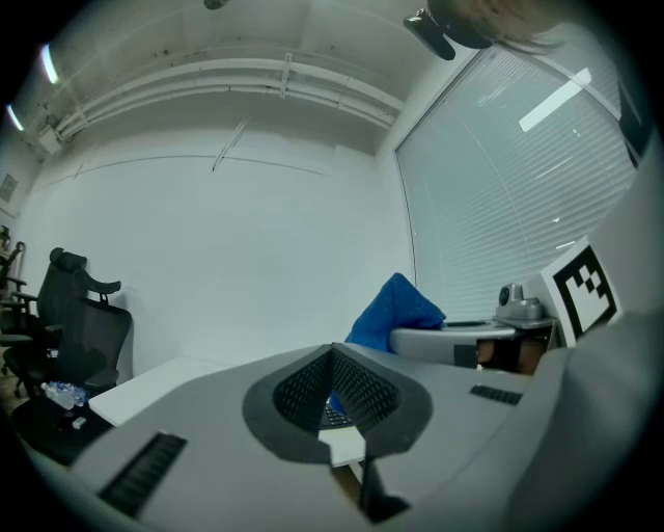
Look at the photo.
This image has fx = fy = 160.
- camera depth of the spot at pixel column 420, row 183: 838 mm
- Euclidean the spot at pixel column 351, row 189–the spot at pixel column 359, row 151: 570 mm
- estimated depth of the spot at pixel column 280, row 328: 795 mm
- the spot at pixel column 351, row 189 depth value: 1167 mm
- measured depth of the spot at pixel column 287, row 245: 910 mm
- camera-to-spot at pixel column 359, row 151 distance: 1334 mm
